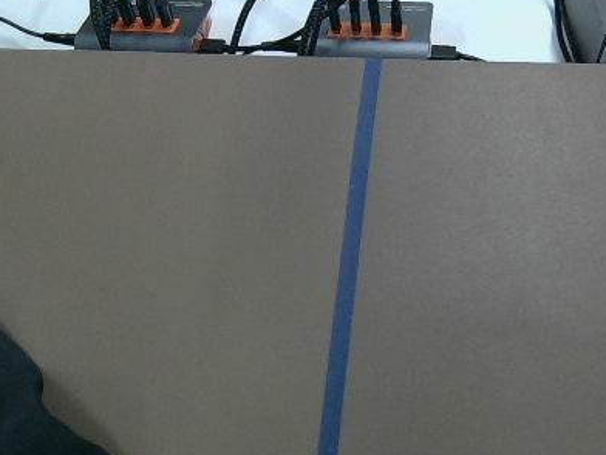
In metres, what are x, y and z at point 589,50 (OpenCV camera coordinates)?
(0.197, -0.122, 0.475)

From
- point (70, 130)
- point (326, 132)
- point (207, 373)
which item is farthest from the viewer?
point (70, 130)

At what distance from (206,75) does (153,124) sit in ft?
0.143

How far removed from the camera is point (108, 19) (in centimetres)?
54.0

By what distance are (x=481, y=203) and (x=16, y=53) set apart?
306 mm

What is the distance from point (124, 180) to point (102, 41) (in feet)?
0.510

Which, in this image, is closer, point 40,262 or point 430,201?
point 430,201

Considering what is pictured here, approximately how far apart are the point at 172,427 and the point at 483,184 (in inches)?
8.05

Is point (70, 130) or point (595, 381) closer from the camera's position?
point (595, 381)

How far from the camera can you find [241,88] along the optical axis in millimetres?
432

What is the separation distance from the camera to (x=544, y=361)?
343mm

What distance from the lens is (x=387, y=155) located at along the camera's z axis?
1.308 feet

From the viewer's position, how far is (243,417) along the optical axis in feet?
1.180

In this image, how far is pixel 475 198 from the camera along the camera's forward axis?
0.380m

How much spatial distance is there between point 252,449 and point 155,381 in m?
0.063

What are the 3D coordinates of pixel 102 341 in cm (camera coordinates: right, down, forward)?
(-10.5, 6.0, 38.8)

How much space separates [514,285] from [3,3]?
0.502 metres

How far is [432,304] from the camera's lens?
0.363 meters

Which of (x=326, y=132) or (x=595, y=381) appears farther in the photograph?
(x=326, y=132)

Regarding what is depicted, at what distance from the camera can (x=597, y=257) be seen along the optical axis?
0.357m

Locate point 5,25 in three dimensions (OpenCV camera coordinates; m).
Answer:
(-0.247, -0.168, 0.620)

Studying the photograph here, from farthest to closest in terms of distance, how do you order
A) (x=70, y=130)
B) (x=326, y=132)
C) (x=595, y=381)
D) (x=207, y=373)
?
(x=70, y=130) → (x=326, y=132) → (x=207, y=373) → (x=595, y=381)

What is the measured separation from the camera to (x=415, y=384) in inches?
13.78
